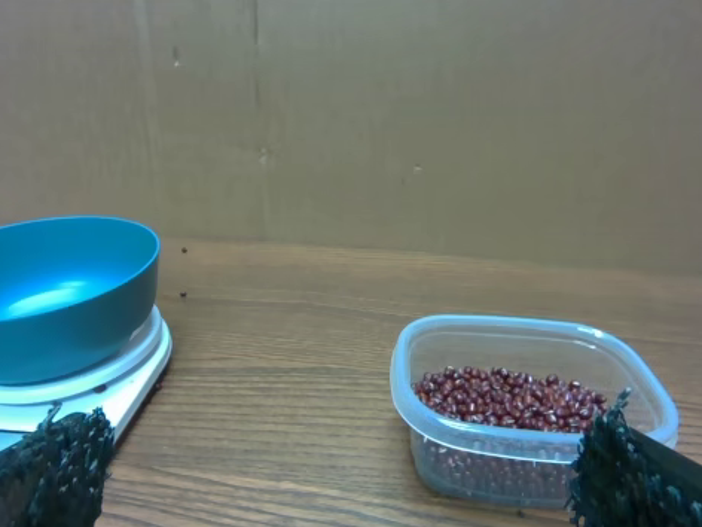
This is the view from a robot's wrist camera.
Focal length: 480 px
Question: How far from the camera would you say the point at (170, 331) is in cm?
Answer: Its depth is about 44.7 centimetres.

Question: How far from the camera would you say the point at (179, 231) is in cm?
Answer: Its depth is about 64.9 centimetres.

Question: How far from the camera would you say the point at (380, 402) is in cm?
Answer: Its depth is about 37.1 centimetres.

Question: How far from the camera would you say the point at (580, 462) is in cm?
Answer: Its depth is about 9.7 centimetres.

